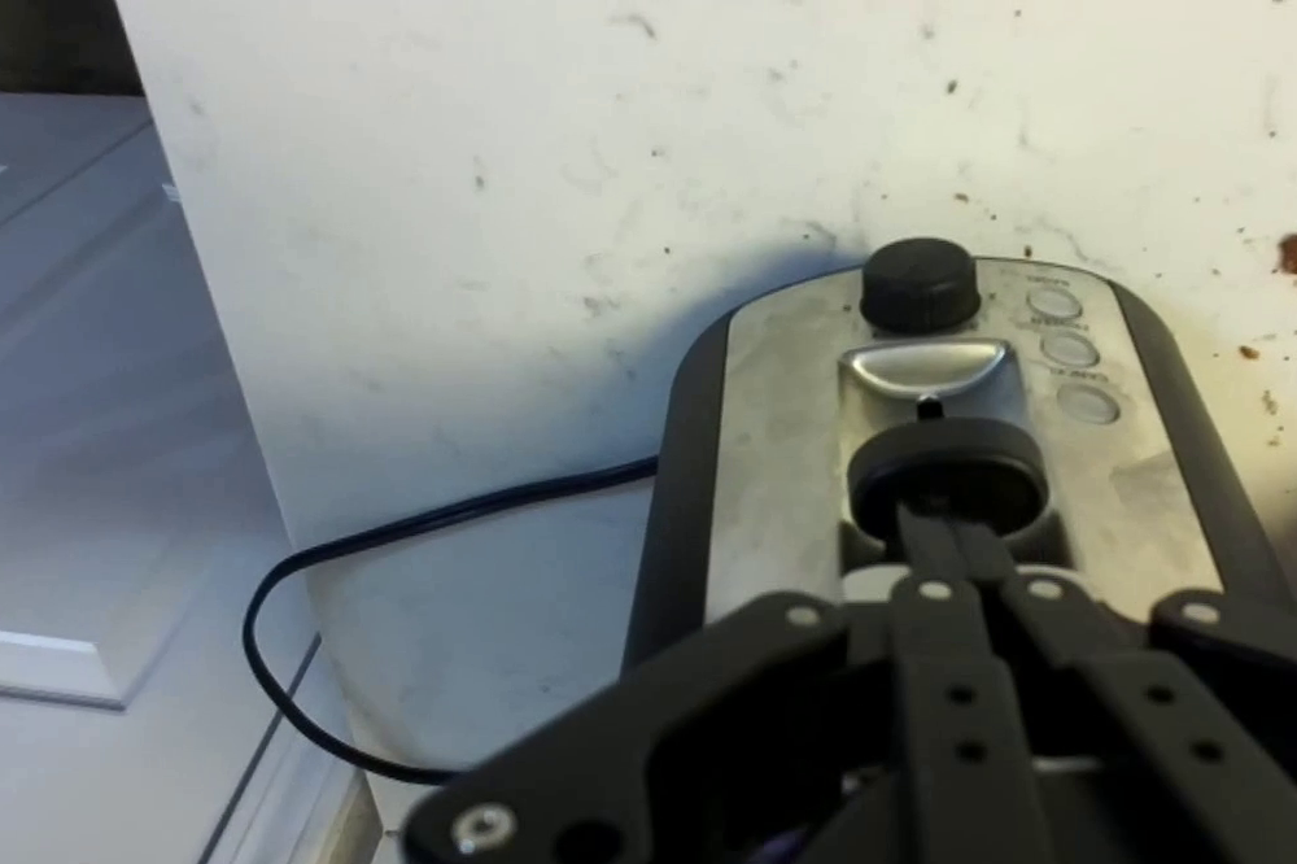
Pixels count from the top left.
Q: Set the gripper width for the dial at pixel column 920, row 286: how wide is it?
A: 2.6 centimetres.
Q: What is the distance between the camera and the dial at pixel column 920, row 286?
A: 21.4 centimetres.
